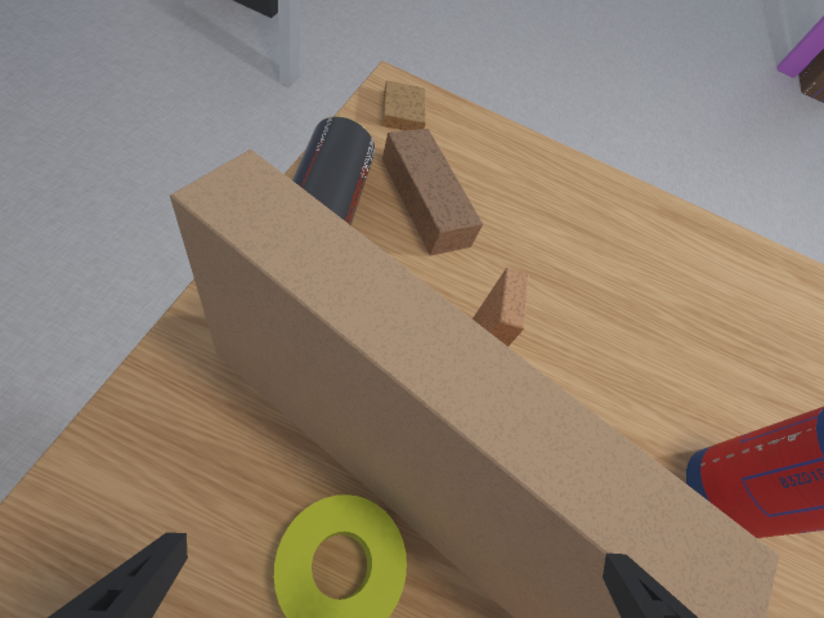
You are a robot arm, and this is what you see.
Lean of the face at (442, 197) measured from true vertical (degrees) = 90
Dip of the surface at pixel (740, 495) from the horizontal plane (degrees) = 90
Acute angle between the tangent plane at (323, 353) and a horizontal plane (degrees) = 90
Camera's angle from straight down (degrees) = 33
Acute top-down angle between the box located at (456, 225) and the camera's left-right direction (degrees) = 67
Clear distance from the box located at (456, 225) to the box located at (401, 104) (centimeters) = 3.0
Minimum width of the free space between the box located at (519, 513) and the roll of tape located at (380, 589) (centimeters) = 0.7
